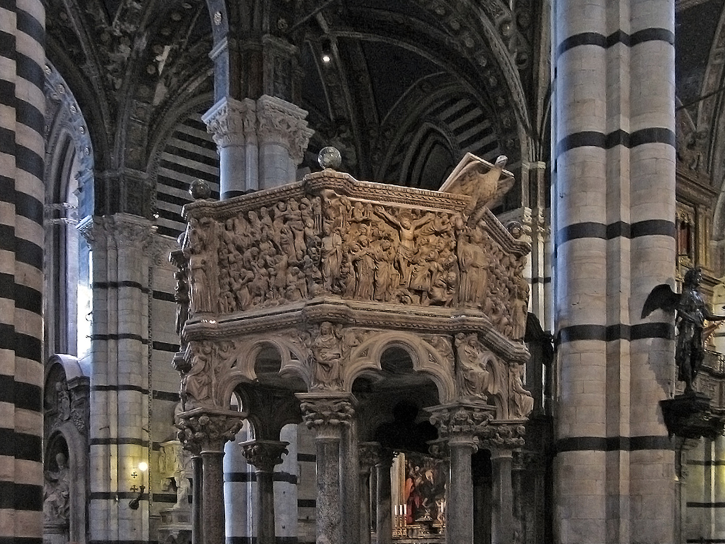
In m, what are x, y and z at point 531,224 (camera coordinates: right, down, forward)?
(3.33, -0.94, 21.32)

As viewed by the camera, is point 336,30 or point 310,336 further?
point 336,30

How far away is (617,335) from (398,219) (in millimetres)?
3721

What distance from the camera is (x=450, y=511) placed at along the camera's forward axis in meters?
9.16

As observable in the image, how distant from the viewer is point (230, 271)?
31.5 ft

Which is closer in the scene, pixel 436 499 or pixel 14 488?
pixel 14 488

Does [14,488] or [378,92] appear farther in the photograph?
[378,92]

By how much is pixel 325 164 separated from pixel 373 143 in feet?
54.2

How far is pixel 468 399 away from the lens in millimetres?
9165

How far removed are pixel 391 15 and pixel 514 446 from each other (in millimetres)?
13747

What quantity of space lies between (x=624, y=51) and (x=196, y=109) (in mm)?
13786

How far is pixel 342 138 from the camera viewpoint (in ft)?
82.7

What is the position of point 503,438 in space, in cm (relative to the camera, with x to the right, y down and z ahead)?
(132, 155, 1010)

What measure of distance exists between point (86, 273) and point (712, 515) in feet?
48.6

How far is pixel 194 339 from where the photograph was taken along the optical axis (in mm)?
9480

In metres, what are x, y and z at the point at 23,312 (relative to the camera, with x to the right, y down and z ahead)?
(-3.15, 0.38, 10.08)

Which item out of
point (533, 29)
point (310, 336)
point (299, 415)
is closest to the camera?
point (310, 336)

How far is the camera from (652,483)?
37.8 ft

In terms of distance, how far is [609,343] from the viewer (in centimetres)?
1194

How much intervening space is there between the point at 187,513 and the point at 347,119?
9.50 metres

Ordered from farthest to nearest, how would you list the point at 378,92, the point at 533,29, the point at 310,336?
the point at 378,92
the point at 533,29
the point at 310,336

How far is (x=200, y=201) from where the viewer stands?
9746 mm

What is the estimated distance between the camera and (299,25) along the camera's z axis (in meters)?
18.3
